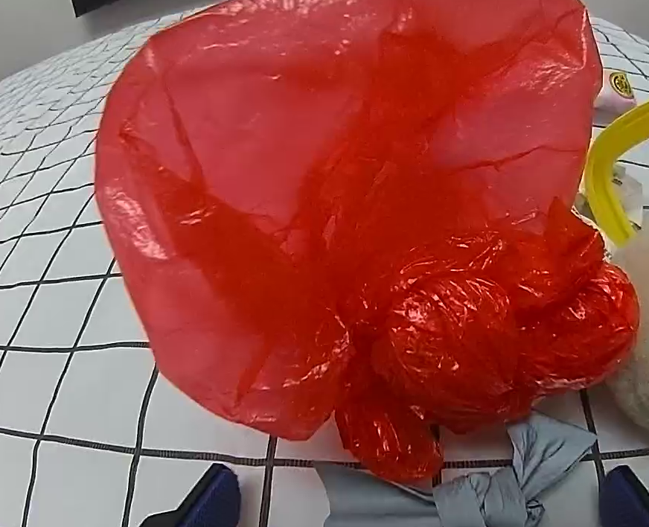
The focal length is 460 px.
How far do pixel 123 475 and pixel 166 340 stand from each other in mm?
81

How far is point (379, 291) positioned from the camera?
3.21 inches

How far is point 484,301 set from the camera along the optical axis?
78 millimetres

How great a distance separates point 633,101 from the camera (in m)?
0.21

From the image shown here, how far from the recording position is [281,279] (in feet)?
0.23

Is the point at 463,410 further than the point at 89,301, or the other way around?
the point at 89,301

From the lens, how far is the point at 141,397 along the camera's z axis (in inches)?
5.55

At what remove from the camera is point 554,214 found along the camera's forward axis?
75mm

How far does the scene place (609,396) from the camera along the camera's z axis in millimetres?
113

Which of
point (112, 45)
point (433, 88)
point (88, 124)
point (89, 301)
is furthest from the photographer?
point (112, 45)

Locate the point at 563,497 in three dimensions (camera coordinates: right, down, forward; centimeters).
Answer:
(6.1, 6.1, 9.6)

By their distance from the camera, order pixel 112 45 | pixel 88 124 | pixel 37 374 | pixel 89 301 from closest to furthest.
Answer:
1. pixel 37 374
2. pixel 89 301
3. pixel 88 124
4. pixel 112 45

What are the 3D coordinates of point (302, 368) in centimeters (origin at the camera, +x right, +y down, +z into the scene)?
(-0.4, 1.8, 7.7)

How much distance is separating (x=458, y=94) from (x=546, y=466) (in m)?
0.09

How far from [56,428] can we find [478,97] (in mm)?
164

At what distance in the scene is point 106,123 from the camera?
6.0 cm

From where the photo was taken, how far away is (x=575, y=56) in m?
0.07

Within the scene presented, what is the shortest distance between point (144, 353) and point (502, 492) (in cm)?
12.6

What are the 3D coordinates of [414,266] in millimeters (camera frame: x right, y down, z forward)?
(16, 1, 82)

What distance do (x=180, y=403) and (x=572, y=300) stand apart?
117 millimetres

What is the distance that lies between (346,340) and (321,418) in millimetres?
17

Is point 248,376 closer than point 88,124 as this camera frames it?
Yes
